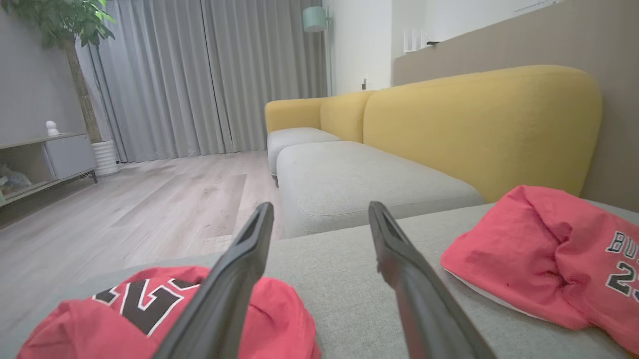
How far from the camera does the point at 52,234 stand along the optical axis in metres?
1.304

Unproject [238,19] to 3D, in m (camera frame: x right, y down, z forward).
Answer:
(-1.028, -2.177, 3.036)

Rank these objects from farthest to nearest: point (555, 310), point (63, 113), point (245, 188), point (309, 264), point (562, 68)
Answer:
point (63, 113) > point (245, 188) > point (562, 68) > point (309, 264) > point (555, 310)

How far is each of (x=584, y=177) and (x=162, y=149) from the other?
392.7 cm

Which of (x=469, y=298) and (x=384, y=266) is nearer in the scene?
(x=384, y=266)

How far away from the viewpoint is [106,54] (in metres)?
2.809

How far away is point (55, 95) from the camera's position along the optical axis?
2246 millimetres

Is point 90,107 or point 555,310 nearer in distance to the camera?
point 555,310

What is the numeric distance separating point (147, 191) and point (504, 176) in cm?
233.5

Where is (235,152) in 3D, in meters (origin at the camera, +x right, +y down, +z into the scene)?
(-1.188, -0.540, 3.452)

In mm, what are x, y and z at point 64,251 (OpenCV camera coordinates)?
(-1260, 300, 1141)

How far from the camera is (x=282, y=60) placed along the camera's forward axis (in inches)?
129.67

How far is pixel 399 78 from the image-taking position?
5.647 feet

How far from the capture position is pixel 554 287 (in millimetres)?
239

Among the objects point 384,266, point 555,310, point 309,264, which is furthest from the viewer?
point 309,264

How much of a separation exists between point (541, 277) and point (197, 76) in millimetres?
3744

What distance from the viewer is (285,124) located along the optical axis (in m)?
2.747

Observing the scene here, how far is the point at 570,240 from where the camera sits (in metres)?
0.234

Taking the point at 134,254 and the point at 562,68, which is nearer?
the point at 562,68

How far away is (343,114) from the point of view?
196.4 cm

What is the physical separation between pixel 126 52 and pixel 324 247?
3.847 m

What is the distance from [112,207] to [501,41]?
2.402 meters

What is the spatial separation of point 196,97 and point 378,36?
8.012 ft
